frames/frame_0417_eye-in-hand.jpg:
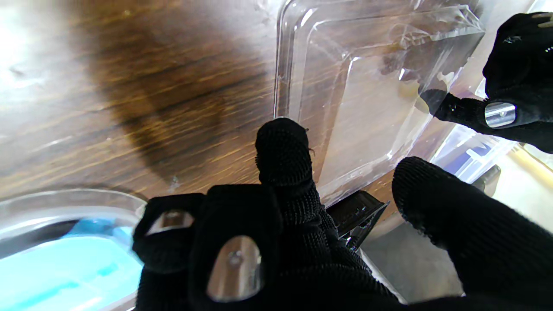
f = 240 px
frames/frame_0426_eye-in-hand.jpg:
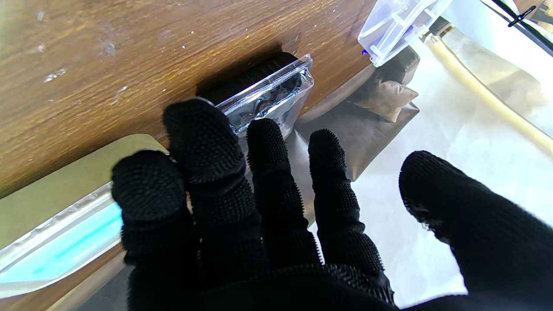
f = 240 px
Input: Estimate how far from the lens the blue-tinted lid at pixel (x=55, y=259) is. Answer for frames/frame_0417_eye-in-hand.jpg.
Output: I'd estimate 3.9 inches.
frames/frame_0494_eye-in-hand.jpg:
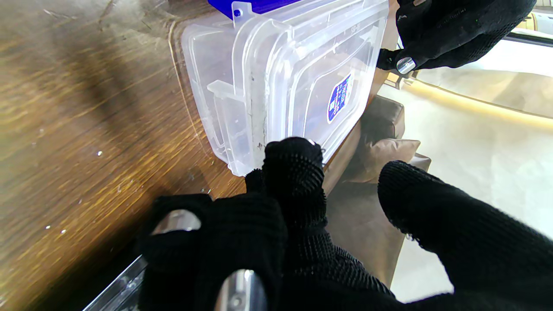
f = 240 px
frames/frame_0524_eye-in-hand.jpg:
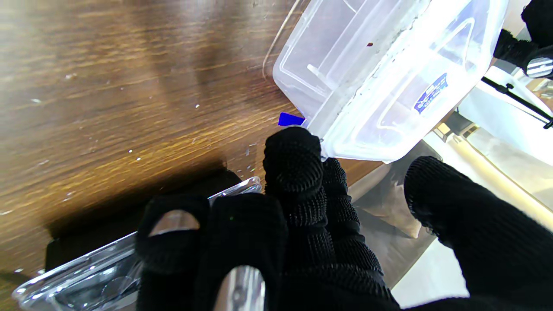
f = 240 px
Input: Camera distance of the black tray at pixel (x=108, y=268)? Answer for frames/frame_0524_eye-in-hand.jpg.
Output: About 5.5 inches from the camera.
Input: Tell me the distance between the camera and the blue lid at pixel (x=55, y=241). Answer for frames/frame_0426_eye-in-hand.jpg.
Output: It's about 6.9 inches away.
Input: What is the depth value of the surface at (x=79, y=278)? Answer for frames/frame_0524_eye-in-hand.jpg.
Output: Its depth is about 5.2 inches.
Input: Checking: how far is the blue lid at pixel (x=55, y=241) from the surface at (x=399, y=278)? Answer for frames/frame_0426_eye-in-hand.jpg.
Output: The distance is about 22.6 inches.
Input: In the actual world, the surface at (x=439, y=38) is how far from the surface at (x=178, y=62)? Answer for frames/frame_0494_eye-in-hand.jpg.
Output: ~8.4 inches
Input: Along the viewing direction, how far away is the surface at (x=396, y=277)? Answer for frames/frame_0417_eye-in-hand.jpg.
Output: I'd say 20.9 inches.
